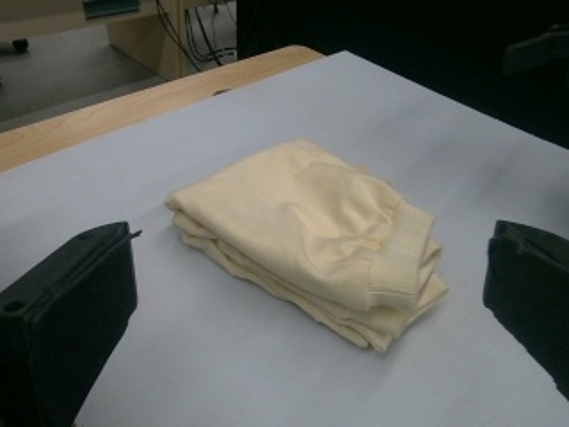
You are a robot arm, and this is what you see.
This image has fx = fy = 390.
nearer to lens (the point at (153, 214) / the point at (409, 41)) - The point at (153, 214).
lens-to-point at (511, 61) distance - 35.1 cm.
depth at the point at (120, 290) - 8.0 cm.
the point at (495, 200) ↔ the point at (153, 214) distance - 35.0 cm.
